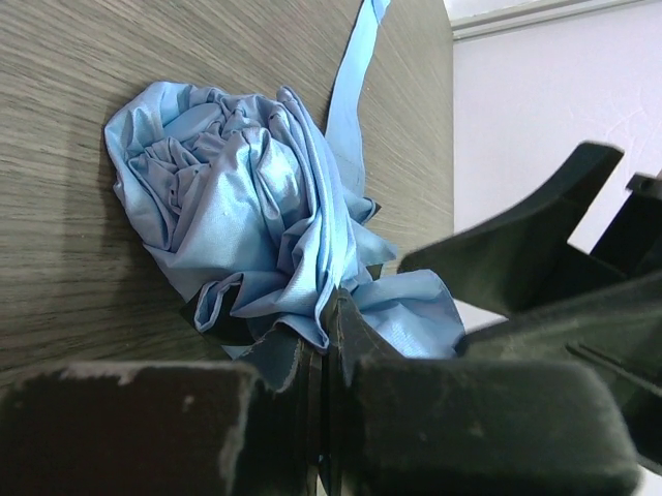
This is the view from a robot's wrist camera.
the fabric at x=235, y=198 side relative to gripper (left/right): left
